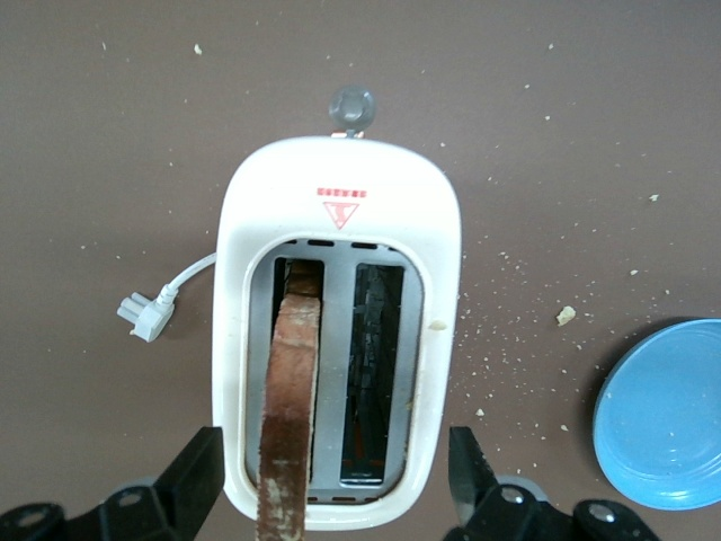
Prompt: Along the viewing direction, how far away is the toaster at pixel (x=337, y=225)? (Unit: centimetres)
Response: 21.5cm

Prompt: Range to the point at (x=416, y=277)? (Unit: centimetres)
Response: 22.6cm

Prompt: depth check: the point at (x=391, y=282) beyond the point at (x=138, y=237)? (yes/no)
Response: no

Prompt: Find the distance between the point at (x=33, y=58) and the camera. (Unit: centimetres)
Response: 33.3cm

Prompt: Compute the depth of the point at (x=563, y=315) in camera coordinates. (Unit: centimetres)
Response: 40.4cm

